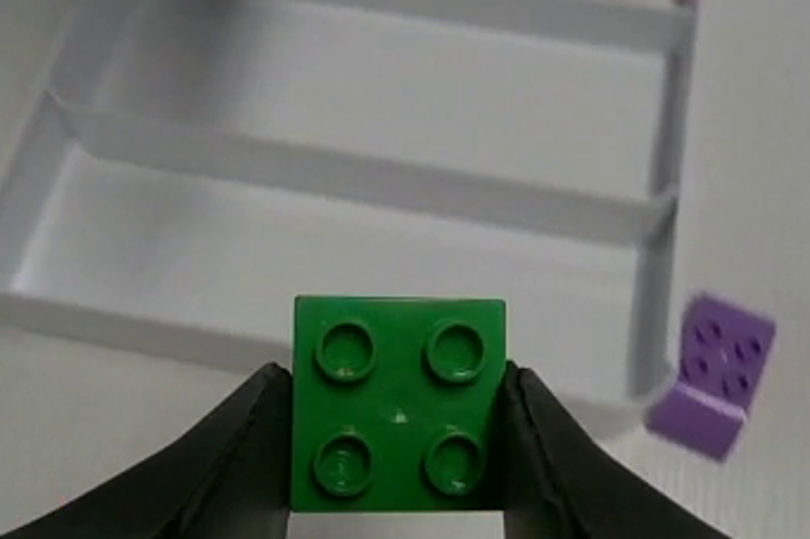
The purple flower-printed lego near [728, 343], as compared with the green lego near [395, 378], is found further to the right in the image.
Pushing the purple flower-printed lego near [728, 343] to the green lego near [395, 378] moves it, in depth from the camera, closer
